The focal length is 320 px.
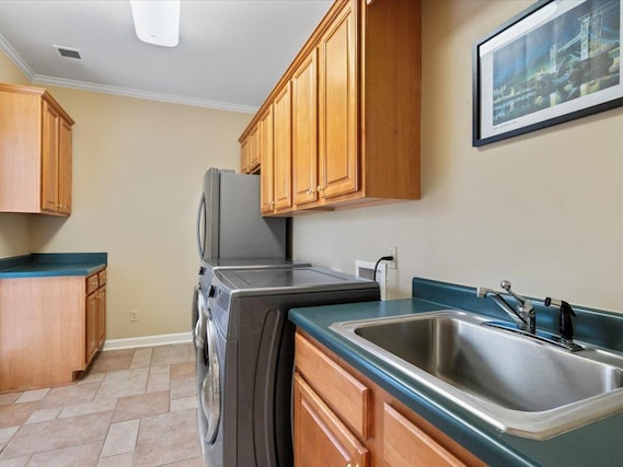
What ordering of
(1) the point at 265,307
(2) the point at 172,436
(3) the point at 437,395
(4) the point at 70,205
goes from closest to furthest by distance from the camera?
(3) the point at 437,395 < (1) the point at 265,307 < (2) the point at 172,436 < (4) the point at 70,205

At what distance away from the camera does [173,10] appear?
195 cm

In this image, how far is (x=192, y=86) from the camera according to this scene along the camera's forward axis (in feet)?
10.8

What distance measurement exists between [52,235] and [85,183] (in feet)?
2.00

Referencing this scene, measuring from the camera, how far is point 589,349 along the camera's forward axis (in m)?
0.90

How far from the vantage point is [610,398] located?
65cm

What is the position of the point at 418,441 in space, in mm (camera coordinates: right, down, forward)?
(215, 421, 664)

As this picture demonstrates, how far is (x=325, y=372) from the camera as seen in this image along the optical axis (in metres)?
1.06

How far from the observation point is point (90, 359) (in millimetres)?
2741

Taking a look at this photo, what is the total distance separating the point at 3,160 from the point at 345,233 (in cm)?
272

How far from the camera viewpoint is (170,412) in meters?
2.18

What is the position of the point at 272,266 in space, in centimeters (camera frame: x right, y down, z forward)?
(-29, 24, 236)

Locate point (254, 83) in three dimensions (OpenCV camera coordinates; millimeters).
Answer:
(-583, -1520, 3253)

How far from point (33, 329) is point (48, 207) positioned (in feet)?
3.28

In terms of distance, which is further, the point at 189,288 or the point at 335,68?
the point at 189,288

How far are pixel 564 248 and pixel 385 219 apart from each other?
854 millimetres

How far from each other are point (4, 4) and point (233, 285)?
251 centimetres

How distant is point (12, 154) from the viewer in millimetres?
2460

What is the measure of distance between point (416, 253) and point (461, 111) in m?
0.65

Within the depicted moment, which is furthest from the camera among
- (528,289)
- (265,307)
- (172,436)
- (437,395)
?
(172,436)

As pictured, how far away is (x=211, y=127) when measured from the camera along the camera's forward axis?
147 inches
